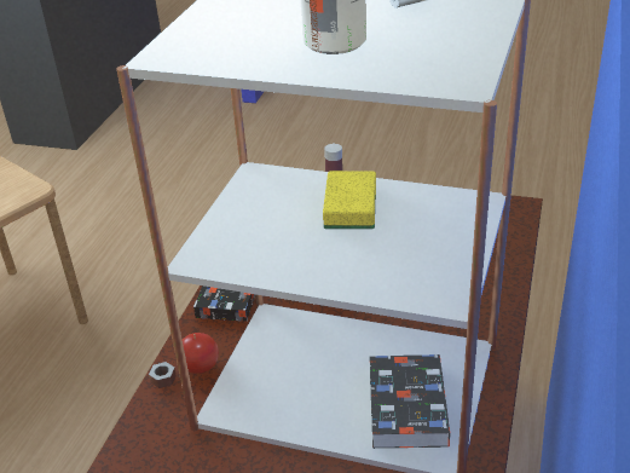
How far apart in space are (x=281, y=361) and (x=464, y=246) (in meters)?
0.429

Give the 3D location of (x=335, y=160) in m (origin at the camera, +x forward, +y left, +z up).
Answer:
(1.487, -0.035, 0.130)

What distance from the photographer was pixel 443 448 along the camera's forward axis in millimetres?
1311

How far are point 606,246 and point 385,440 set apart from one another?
1.743ft

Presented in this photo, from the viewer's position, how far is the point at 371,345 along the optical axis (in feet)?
4.938

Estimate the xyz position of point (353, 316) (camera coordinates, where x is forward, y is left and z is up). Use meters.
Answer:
(1.589, -0.071, -0.146)

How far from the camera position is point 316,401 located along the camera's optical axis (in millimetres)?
1405

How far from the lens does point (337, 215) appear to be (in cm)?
125.2

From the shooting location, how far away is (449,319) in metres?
1.095

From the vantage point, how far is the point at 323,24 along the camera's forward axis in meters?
1.002

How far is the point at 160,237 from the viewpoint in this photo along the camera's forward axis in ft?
3.820

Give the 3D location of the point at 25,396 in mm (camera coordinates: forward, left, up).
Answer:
(2330, 778, -430)

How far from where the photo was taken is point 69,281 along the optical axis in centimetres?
246.4

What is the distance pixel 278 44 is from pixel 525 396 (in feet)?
4.803

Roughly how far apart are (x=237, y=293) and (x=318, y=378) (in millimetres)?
261

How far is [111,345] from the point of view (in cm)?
247.8
